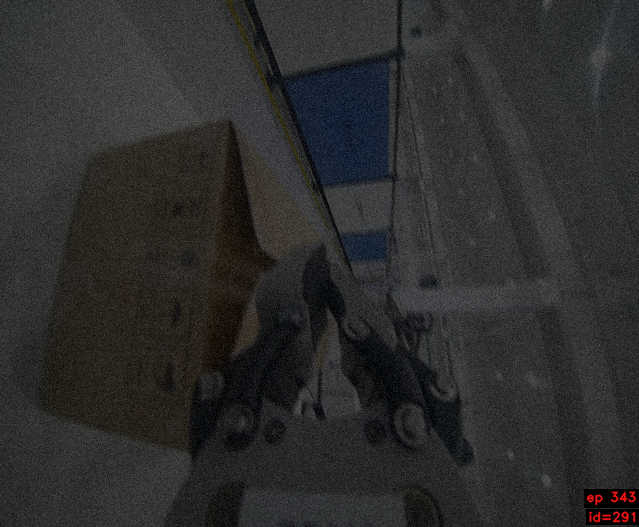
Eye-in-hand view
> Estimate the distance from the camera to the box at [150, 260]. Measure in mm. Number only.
172
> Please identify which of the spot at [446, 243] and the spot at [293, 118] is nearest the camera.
spot at [293, 118]
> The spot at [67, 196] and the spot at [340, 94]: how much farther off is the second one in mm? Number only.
1972
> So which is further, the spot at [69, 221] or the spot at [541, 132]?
spot at [541, 132]
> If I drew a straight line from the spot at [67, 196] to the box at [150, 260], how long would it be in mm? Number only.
128
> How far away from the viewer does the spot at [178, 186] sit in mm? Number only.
183
